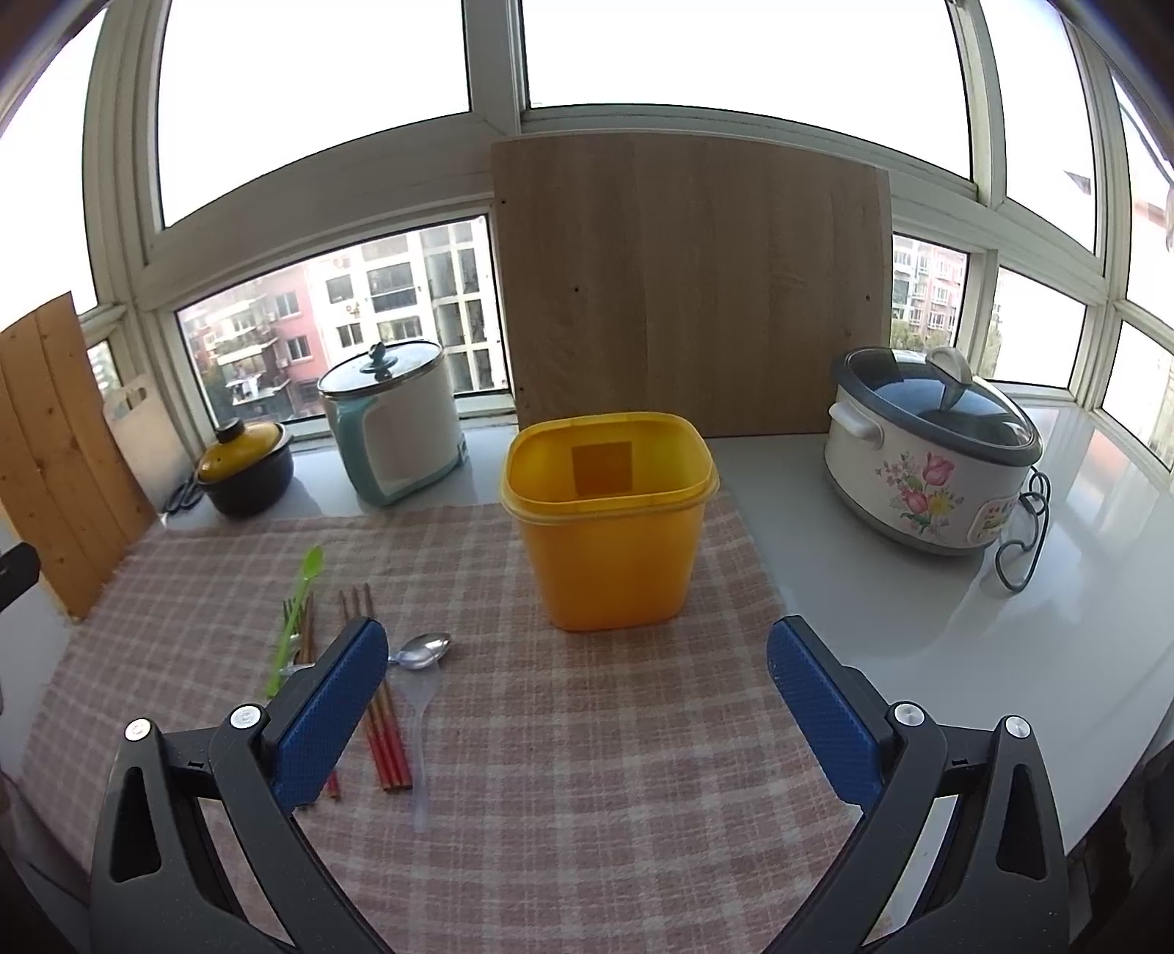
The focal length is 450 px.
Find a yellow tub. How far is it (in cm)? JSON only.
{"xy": [608, 517], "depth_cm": 27.0}
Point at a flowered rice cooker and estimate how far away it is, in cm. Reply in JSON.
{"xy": [928, 458], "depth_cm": 31.7}
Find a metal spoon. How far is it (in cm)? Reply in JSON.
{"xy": [424, 650], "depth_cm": 33.3}
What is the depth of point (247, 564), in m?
0.436
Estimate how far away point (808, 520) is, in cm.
44.5
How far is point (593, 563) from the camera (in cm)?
29.6
